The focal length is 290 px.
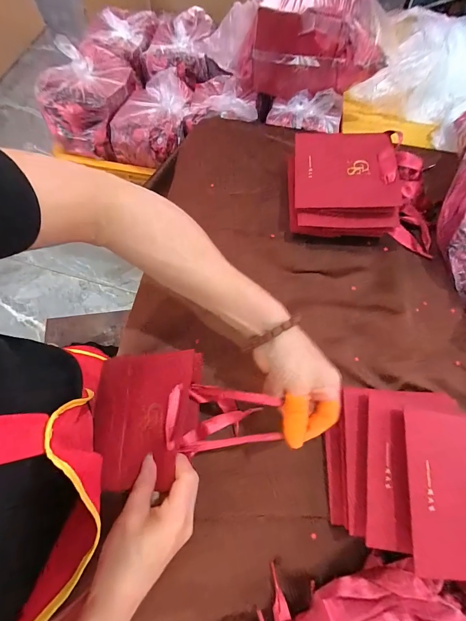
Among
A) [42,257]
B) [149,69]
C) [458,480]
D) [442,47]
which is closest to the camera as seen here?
[458,480]

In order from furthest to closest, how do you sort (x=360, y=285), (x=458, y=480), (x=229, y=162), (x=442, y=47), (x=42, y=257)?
(x=42, y=257), (x=442, y=47), (x=229, y=162), (x=360, y=285), (x=458, y=480)

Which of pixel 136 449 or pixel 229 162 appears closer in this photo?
pixel 136 449

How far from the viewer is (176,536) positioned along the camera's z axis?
0.811ft

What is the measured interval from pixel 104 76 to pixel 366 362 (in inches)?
30.93

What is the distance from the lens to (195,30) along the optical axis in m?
0.697

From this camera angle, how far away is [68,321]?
0.648m

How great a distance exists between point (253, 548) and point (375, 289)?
350 millimetres

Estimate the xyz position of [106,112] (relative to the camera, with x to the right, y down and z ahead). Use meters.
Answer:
(-0.261, -0.409, 0.594)

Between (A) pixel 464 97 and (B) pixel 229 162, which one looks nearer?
(B) pixel 229 162

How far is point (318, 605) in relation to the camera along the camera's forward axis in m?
0.261

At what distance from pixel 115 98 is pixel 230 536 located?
79.3cm

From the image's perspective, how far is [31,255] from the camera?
1013mm

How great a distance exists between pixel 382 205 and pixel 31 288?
3.533ft

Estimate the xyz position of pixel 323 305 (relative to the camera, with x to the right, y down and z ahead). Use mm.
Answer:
(125, -7, 396)

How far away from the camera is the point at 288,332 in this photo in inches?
10.09

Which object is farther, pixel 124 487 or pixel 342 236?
pixel 342 236

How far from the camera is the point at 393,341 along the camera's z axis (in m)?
0.381

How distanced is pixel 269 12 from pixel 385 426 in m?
0.655

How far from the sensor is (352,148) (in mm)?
423

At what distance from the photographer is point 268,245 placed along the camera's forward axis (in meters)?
0.429

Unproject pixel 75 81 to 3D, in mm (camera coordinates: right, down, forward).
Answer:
(-319, -463, 580)

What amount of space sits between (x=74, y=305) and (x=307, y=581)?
95.0 cm
